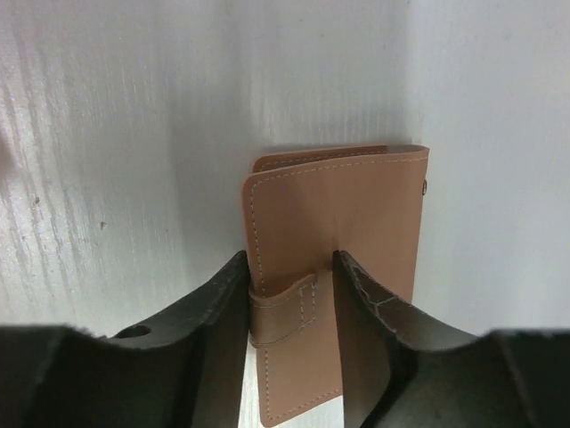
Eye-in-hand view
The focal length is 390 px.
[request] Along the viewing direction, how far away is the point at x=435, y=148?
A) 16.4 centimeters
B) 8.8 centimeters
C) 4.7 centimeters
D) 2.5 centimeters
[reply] A
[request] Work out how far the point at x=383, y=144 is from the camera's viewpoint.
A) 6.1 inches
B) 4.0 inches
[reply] A
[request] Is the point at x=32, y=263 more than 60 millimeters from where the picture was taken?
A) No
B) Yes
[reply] B
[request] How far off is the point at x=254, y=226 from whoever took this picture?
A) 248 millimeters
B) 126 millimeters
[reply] B
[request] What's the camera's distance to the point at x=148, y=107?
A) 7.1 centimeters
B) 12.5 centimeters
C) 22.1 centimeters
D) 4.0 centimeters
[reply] B
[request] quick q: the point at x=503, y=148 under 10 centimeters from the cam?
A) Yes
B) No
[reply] B
